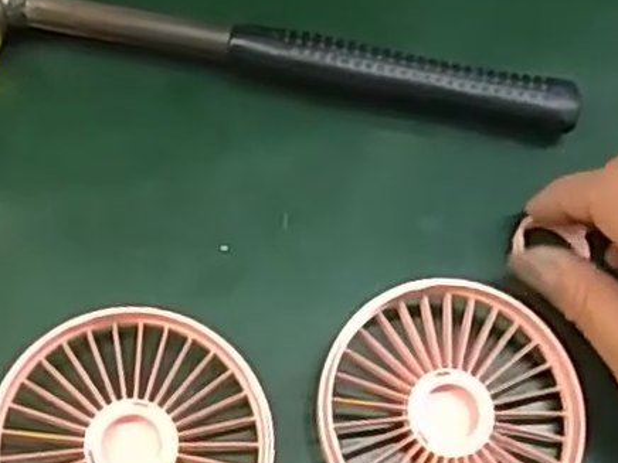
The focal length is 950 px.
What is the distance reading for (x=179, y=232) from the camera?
0.346 metres

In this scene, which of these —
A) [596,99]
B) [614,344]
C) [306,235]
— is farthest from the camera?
[596,99]

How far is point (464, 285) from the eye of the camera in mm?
331

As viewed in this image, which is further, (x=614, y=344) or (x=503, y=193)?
(x=503, y=193)

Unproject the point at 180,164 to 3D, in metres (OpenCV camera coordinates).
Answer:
(-0.048, -0.025, 0.356)

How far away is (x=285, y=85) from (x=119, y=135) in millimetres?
67

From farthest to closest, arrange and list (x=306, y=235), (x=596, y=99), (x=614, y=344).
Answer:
(x=596, y=99) > (x=306, y=235) > (x=614, y=344)

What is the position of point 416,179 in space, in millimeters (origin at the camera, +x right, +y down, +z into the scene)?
(41, -20, 369)

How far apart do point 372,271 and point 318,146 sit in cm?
5.4

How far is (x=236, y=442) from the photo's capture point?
1.015 ft

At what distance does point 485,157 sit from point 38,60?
178 mm

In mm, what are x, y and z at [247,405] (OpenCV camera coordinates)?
(-21, 58, 315)

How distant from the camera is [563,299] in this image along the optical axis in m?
0.328

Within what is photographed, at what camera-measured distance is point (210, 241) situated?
345 millimetres

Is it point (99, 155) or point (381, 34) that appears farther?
point (381, 34)

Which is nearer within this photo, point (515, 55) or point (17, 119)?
point (17, 119)

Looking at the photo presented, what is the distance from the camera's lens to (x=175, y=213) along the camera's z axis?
1.146 feet

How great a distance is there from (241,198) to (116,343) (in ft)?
0.244

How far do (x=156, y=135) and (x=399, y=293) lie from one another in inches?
4.39

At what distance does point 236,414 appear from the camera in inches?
12.35

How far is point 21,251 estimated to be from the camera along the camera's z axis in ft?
1.107

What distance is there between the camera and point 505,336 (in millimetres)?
333

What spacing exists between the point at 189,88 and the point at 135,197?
0.049m
